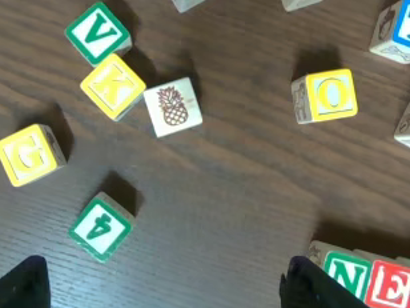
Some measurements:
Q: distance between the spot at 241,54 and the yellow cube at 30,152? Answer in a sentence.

Measured in 3D, the distance from the spot at 241,54 to the yellow cube at 30,152 is 15.5 cm.

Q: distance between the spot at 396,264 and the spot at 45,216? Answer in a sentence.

Measured in 3D, the distance from the spot at 396,264 to the spot at 45,216 is 22.8 cm.

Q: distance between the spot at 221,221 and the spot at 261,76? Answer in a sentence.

Measured in 3D, the distance from the spot at 221,221 to the spot at 261,76 is 10.3 cm.

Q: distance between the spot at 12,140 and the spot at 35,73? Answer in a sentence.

Measured in 3D, the distance from the spot at 12,140 to the spot at 35,73 is 5.5 cm.

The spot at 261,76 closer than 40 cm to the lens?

yes

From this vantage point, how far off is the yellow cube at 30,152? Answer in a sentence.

The distance between the lens and the yellow cube at 30,152 is 25.5 cm.

